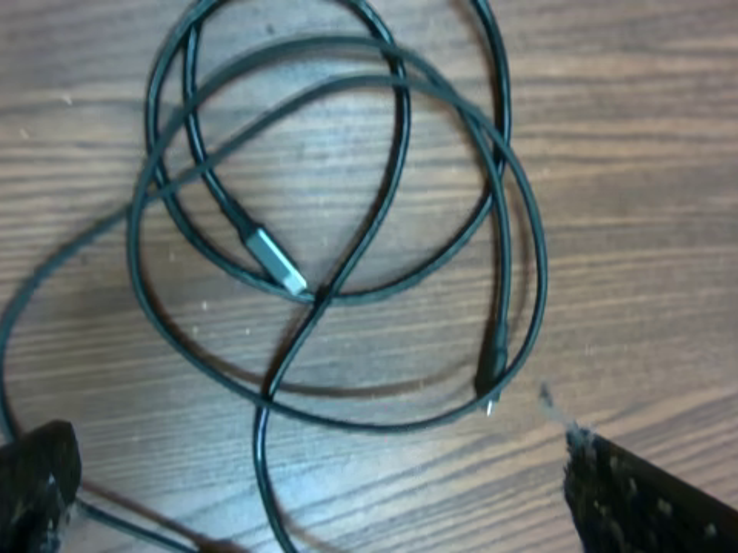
The Euclidean distance from the smaller plug seen at (488, 377) to the silver plug seen at (280, 264) measures 4 inches.
The depth at the silver plug seen at (280, 264) is 7 inches.
The z-distance from the camera to point (534, 114) is 8 inches.
Judging by eye, point (119, 318) is 7 inches from the camera.
